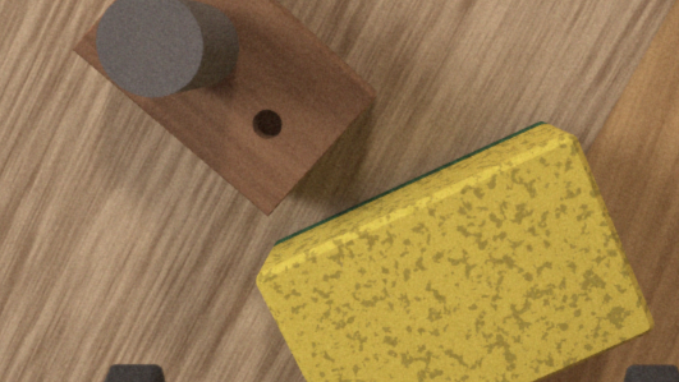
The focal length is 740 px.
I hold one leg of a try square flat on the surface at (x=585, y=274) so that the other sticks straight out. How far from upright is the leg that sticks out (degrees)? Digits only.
0
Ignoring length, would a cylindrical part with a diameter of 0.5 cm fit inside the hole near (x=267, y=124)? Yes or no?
yes
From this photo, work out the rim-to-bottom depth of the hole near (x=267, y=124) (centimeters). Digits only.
0.8
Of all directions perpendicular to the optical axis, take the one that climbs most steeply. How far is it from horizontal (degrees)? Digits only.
11
